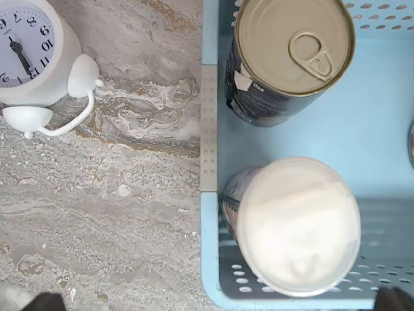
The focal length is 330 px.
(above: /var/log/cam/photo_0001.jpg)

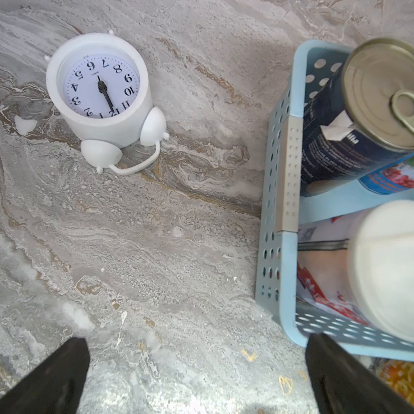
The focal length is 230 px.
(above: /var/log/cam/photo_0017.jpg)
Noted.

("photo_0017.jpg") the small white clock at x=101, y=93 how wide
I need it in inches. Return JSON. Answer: {"value_in": 3.1}
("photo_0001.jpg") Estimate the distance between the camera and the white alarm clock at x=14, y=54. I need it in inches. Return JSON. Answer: {"value_in": 10.7}
